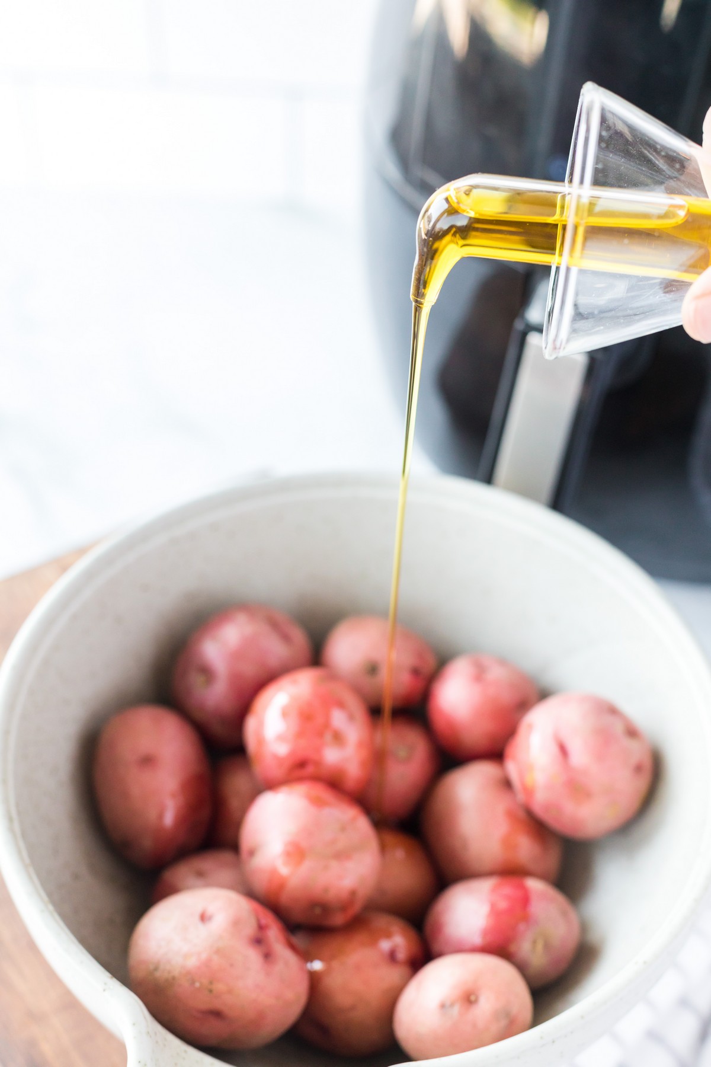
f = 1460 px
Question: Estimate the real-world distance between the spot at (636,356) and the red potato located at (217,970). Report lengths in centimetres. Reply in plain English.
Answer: Just about 24.5 centimeters.

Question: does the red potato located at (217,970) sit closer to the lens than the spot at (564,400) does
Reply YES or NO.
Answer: YES

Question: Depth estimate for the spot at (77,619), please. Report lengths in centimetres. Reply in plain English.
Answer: Somewhere near 47.5 centimeters.

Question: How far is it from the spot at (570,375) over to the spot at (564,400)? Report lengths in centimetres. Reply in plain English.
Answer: About 0.9 centimeters apart.

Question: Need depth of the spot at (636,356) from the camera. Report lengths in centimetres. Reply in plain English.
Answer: Roughly 50.1 centimeters from the viewpoint.

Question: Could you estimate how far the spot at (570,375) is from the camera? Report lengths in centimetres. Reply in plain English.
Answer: Somewhere near 48.1 centimeters.

